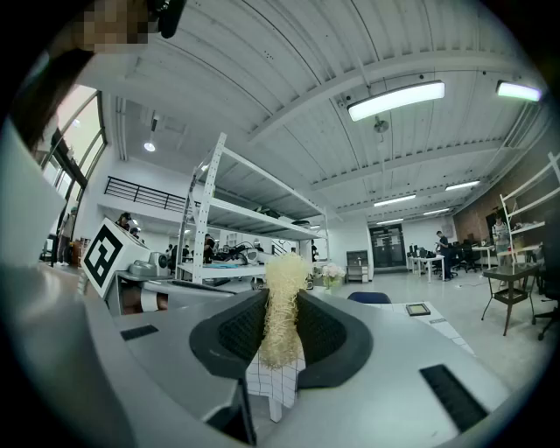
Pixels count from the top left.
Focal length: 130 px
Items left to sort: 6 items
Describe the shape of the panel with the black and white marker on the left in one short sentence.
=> The panel with the marker is roughly square and looks tilted.
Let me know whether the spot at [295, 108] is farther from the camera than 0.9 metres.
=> yes
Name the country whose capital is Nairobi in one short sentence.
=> Nairobi is the capital of Kenya.
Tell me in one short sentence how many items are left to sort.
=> There are 6 items left to sort.
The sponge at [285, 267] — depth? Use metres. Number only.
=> 0.10
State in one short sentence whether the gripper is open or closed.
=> The gripper is closed around a pale yellow, fibrous object.
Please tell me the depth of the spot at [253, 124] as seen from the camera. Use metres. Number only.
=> 1.65
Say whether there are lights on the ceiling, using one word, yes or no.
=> Yes
